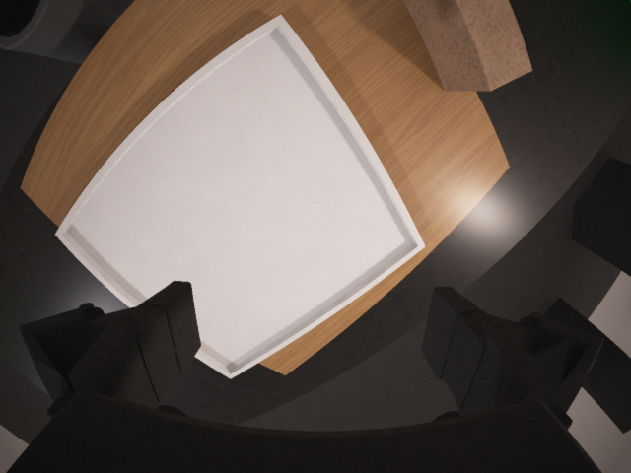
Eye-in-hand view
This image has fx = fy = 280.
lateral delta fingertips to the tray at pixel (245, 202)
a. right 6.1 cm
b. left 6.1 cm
b
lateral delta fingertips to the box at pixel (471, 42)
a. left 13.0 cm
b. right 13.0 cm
b
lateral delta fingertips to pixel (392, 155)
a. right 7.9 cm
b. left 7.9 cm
a
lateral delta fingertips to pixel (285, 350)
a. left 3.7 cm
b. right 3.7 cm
a
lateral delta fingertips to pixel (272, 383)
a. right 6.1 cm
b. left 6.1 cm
b
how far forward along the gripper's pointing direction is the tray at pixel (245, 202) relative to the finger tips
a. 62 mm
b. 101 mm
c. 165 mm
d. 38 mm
c
